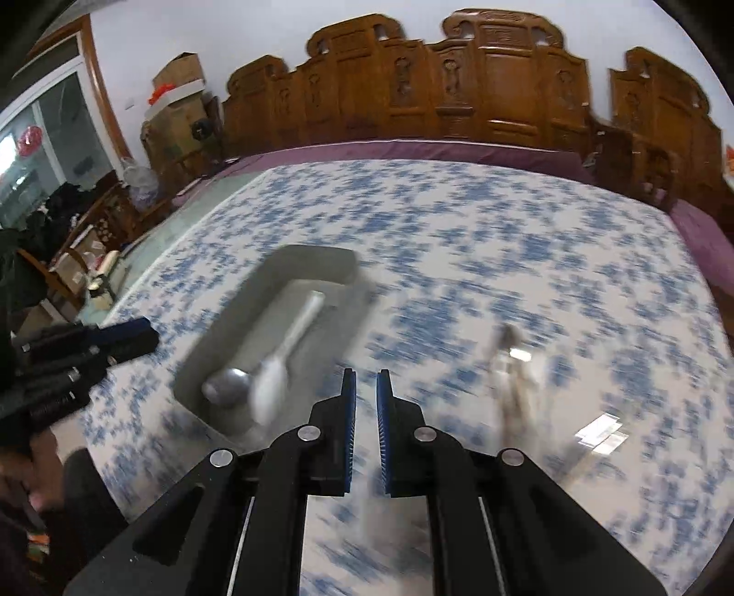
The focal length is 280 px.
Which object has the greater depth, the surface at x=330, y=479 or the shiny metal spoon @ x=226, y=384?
The shiny metal spoon @ x=226, y=384.

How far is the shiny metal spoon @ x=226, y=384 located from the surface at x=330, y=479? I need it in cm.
22 cm.

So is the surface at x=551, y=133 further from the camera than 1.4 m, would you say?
No.

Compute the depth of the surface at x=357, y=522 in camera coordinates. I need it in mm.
162 mm.

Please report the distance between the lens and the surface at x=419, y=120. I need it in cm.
102 cm.

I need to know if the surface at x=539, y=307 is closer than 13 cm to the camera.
No.

